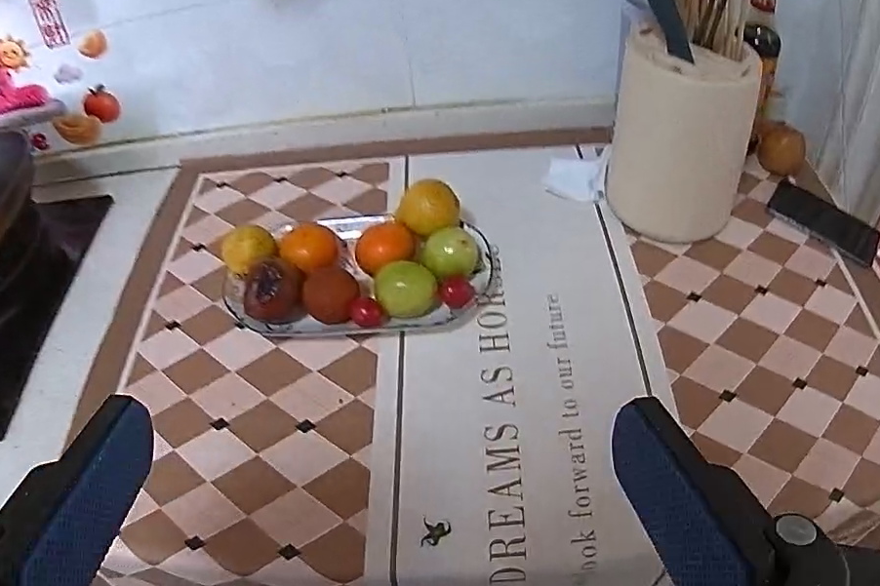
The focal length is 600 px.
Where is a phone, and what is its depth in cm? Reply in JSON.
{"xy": [793, 203], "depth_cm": 62.4}
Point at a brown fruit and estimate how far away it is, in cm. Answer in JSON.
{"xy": [273, 287], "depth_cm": 56.3}
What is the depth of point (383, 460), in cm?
48.9
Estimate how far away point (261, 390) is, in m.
0.56
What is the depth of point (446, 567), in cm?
41.1
